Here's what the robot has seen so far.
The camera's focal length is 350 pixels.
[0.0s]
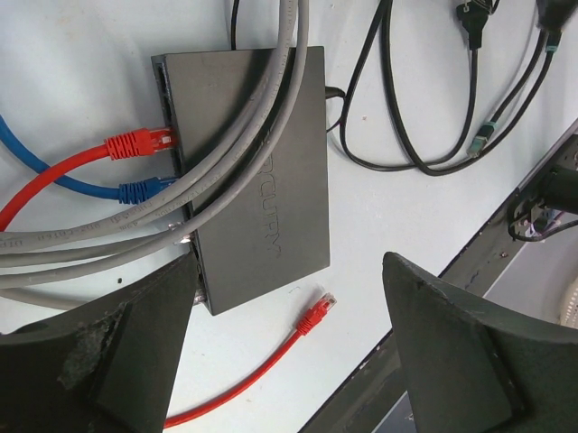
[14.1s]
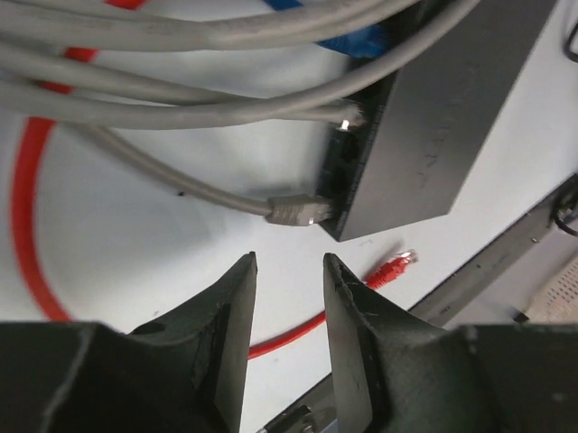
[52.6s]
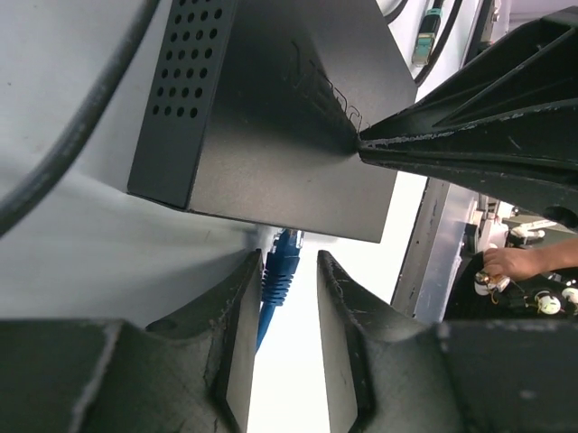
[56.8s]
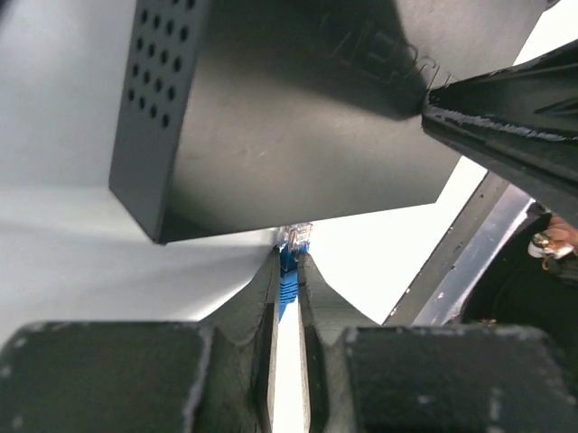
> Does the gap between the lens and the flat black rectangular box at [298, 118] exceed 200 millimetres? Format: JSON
{"value": false}
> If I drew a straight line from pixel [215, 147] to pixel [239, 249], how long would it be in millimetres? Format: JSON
{"value_mm": 69}
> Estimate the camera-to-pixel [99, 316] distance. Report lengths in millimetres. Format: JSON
{"value_mm": 103}
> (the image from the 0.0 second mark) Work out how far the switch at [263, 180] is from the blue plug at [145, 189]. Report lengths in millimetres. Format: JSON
{"value_mm": 69}
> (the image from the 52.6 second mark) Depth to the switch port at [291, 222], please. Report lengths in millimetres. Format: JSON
{"value_mm": 127}
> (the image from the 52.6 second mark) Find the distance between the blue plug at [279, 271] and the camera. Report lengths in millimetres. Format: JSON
{"value_mm": 148}
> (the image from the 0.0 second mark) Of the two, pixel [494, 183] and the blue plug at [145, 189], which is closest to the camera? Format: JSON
{"value": "blue plug at [145, 189]"}
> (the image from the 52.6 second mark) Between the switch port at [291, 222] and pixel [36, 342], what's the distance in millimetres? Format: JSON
{"value_mm": 97}
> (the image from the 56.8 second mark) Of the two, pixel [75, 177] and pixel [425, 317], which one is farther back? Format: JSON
{"value": "pixel [425, 317]"}
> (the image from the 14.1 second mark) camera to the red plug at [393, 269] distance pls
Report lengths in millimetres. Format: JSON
{"value_mm": 261}
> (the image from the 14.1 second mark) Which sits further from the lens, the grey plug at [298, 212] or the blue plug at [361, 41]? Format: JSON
{"value": "grey plug"}
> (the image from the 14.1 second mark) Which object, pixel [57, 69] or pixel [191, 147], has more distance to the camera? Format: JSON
{"value": "pixel [191, 147]"}
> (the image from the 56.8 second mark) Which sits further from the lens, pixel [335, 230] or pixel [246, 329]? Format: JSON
{"value": "pixel [335, 230]"}
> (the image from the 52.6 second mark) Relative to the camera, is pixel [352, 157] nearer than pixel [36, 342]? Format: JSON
{"value": false}
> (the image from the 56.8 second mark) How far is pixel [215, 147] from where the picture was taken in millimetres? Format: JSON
{"value_mm": 69}
